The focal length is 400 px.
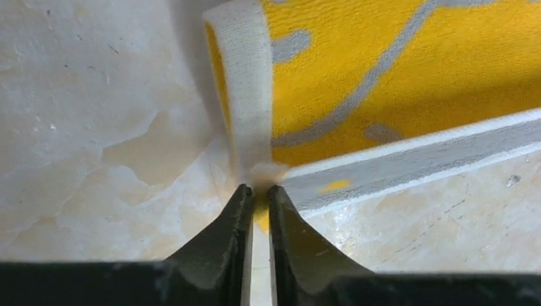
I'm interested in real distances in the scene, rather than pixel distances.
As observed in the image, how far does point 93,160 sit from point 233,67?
6.8 cm

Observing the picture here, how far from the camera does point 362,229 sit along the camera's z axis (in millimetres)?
215

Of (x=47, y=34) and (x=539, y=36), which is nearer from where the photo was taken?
(x=47, y=34)

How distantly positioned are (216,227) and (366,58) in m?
0.09

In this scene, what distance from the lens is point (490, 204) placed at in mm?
235

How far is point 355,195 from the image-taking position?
0.19 m

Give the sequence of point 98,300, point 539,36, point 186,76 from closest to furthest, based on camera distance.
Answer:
point 98,300 → point 186,76 → point 539,36

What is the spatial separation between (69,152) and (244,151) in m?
0.07

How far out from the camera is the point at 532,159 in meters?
0.23

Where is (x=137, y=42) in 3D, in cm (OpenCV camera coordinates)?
(-4.6, -3.9, 13.6)

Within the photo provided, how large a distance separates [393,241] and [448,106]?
0.09 metres

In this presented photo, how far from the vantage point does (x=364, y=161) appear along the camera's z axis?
0.17 meters

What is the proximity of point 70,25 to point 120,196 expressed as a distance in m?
0.07

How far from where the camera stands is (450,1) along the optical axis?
14.7 cm

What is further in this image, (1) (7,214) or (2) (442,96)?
(2) (442,96)

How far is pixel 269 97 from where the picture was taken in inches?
5.70

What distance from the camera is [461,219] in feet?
0.77

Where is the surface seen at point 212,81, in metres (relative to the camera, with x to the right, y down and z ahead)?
(-0.022, -0.027, 0.150)

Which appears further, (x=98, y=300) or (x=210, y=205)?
(x=210, y=205)

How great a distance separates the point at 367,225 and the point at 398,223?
2.0 centimetres

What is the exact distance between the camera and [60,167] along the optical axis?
0.491 feet

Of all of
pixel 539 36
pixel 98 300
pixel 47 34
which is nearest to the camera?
pixel 98 300

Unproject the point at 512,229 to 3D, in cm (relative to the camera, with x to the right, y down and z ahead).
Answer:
(15.4, 4.9, 25.4)
